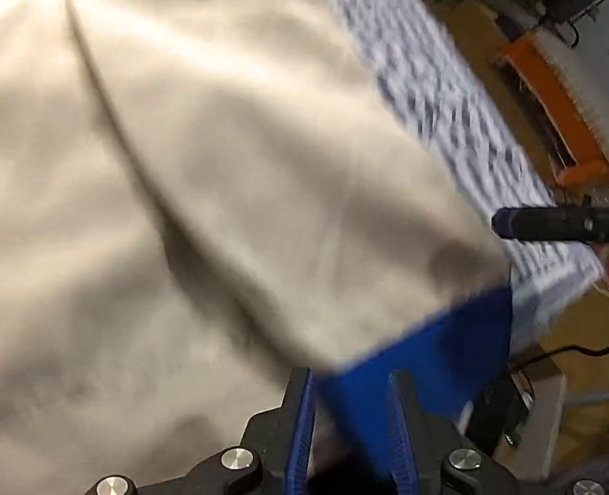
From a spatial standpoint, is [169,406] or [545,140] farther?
[545,140]

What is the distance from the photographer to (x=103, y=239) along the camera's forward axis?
0.537 ft

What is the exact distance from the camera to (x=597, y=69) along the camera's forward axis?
2.463 metres

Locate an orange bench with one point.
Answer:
(553, 101)

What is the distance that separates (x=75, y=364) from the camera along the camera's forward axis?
0.136m

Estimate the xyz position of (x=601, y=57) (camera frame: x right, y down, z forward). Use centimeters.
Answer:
(231.4, -159.7, 240.6)

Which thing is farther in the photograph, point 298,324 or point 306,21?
point 306,21

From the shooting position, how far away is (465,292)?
0.219 m

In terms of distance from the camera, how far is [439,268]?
0.215m

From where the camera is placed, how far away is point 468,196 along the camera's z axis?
0.312 m

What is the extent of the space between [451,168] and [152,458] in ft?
0.975

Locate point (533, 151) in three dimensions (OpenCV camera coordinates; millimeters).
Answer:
(855, -378, 1354)

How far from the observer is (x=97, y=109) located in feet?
0.616

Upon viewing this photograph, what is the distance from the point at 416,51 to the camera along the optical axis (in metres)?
0.391

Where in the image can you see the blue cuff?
[413, 361]

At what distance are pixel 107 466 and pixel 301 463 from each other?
0.092 metres

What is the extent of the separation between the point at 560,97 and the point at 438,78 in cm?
133.2

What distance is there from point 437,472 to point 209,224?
0.144m

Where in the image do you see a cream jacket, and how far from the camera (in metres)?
(93,135), 0.181 metres

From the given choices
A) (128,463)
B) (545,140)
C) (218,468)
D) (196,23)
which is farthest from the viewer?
(545,140)
